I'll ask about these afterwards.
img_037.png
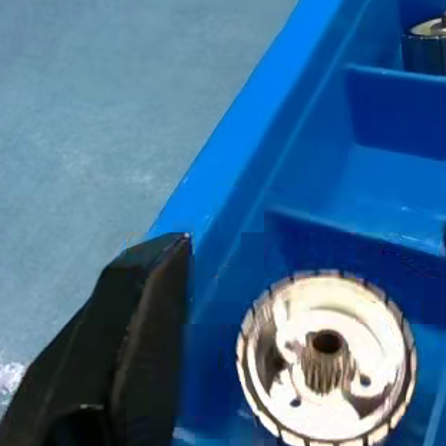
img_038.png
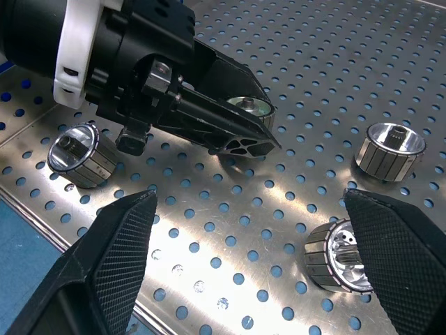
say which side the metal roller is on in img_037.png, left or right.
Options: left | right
right
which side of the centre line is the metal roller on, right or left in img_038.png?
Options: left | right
left
